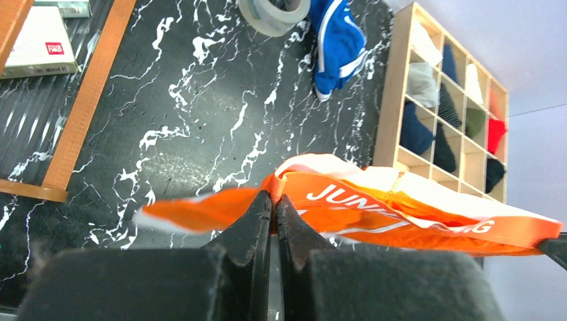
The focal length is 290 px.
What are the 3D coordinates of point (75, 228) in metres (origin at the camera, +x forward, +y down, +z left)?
(0.280, 0.064, 0.198)

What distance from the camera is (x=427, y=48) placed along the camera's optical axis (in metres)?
0.493

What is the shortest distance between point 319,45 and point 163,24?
0.642 ft

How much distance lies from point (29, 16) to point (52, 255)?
0.208m

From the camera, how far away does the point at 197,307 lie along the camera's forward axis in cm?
3.1

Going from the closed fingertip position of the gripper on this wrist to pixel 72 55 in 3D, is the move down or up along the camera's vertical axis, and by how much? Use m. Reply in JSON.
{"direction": "up", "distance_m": 0.111}

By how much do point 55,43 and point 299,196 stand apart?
9.43 inches

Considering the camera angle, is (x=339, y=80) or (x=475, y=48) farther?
(x=475, y=48)

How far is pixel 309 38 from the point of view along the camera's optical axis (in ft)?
1.326

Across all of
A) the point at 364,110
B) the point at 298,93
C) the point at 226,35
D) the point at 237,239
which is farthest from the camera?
the point at 364,110

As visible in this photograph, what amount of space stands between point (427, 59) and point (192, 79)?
0.397m

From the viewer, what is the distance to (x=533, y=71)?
0.560m

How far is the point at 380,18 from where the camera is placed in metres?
0.466

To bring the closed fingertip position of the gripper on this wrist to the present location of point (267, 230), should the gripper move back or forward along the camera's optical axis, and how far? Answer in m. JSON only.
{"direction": "back", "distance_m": 0.051}

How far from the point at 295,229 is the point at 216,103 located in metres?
0.279

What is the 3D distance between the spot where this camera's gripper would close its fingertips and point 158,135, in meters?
0.215

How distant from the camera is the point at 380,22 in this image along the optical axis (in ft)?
1.533

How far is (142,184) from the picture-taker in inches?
12.09

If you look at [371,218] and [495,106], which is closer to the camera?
[371,218]

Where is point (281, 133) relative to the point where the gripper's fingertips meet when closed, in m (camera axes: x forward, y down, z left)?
(0.234, -0.057, -0.007)

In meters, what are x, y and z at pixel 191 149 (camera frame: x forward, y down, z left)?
(0.330, -0.016, 0.099)

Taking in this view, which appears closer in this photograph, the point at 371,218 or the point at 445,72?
the point at 371,218

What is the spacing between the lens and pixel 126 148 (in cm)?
30.0

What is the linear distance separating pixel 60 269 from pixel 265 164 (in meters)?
0.340

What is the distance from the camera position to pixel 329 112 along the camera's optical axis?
0.418 meters

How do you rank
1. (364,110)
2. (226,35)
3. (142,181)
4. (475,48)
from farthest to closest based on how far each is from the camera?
(475,48)
(364,110)
(226,35)
(142,181)

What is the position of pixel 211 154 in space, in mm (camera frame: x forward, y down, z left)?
(341, -10, 78)
